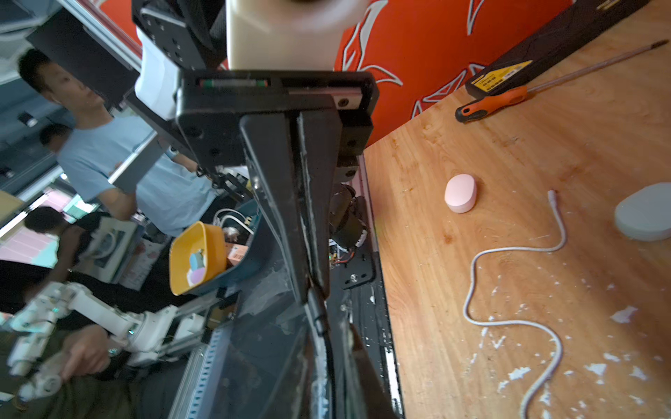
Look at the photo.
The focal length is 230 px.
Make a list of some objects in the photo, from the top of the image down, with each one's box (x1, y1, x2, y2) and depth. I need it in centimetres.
1. black box: [465, 0, 649, 99], 40.3 cm
2. black box: [26, 8, 139, 109], 55.9 cm
3. orange screwdriver: [455, 39, 669, 123], 43.9 cm
4. pink oval case: [445, 174, 477, 213], 36.3 cm
5. yellow plastic bin: [169, 221, 228, 295], 64.4 cm

